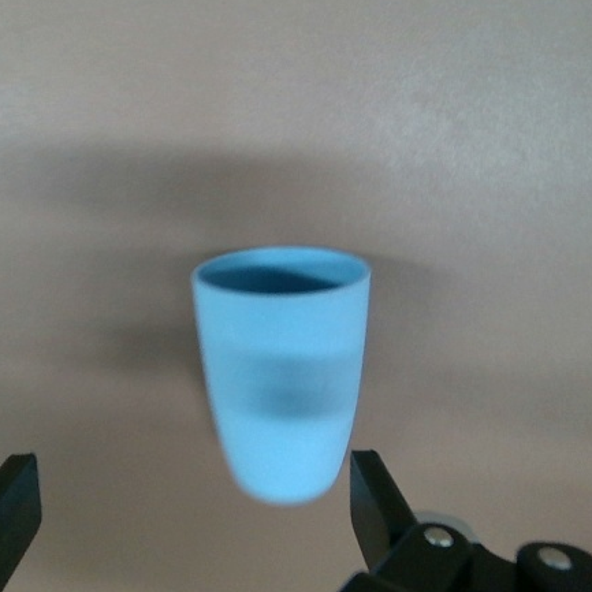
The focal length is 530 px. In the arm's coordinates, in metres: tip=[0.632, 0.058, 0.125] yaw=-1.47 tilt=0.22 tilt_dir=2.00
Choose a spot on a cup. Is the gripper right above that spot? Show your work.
Cup: at (283, 369)
Going straight down, the gripper lands at: (233, 384)
Offset right in the picture ≈ 0.022 m
Offset up in the picture ≈ 0.010 m
Picture right, in the arm's axes = (cos(yaw), sin(yaw)) = (cos(-1.47), sin(-1.47)) = (0.101, -0.995)
Picture up, in the arm's axes = (-sin(yaw), cos(yaw)) = (0.995, 0.101)
Move = offset right * picture right + offset up * picture up = 0.022 * (0.101, -0.995) + 0.010 * (0.995, 0.101) = (0.012, -0.021) m
New position = tip + move = (0.632, 0.058) + (0.012, -0.021) = (0.644, 0.037) m
Length of the move = sqrt(0.012^2 + (-0.021)^2) = 0.024 m
Lined up (within 0.02 m)? 0.024 >= 0.02, so no
